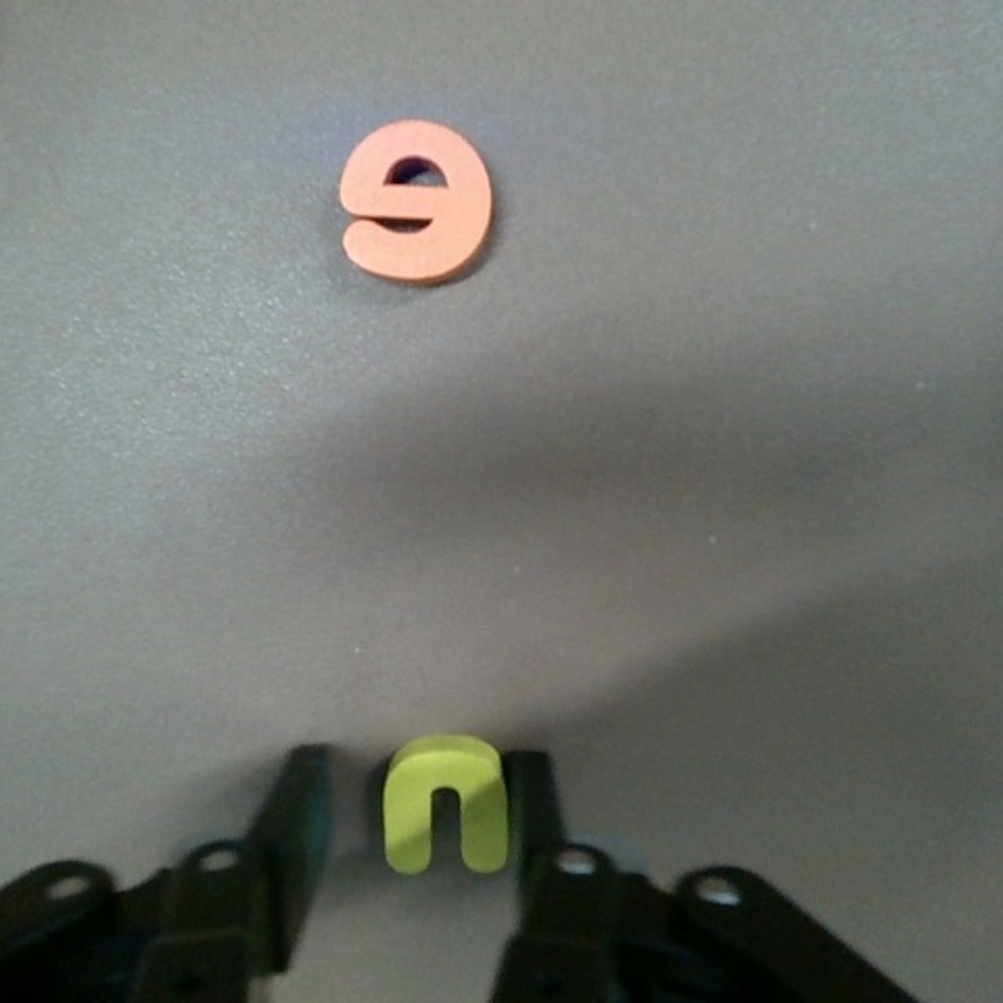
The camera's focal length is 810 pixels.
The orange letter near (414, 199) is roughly 26 mm across.
